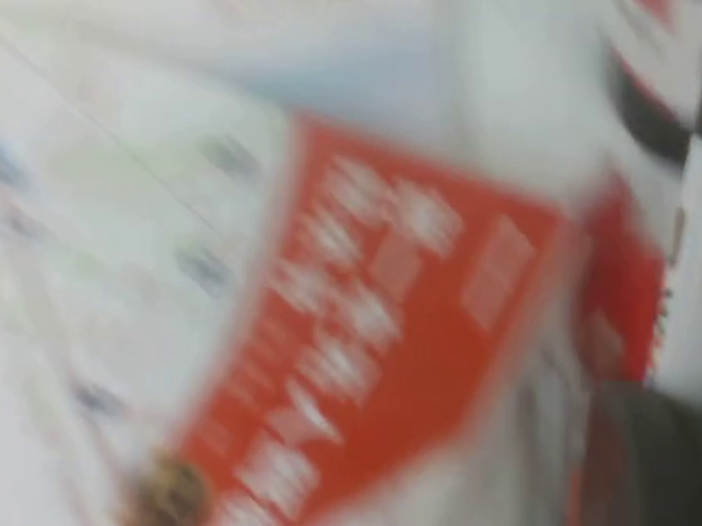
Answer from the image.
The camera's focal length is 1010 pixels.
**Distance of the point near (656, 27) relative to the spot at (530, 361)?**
9.8cm.

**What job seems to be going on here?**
Unclear; the photo is too blurry

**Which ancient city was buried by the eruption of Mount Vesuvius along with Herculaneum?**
Pompeii was buried along with Herculaneum in AD 79.

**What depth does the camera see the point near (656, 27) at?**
27.2cm.

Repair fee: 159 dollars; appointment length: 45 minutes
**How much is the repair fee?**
159 dollars

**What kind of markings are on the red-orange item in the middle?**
It has blurred white markings that look like large printed characters.

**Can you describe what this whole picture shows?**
The view is very blurry, with a tilted red-orange item covered in white markings near the middle. Around it are pale surfaces with faint dark smudges on the left, and more red, white and dark shapes along the right side.

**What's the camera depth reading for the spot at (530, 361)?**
29.6cm.

